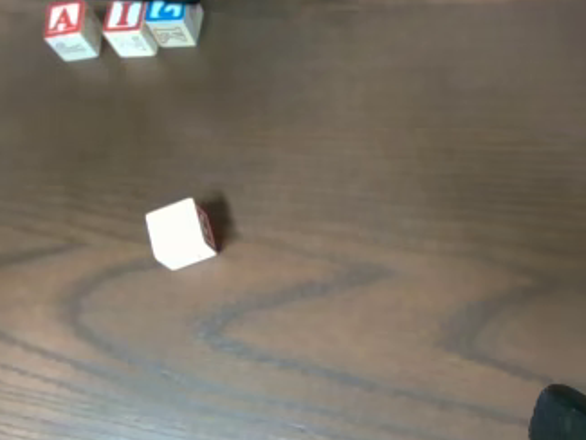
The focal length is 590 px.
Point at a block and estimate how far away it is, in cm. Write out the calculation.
Location: (177, 222)
Endpoints: (170, 206), (190, 264)
Span in pixels = √((190 - 170)² + (264 - 206)²) = 61 px
True span ≈ 3.7 cm
Depth = focal length × true span / span in pixels = 590 × 3.7 / 61 = 35.8 cm
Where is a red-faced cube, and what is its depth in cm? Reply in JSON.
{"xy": [125, 24], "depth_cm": 40.3}
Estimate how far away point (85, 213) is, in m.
0.396
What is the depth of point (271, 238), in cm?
35.5
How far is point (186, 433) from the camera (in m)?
0.330
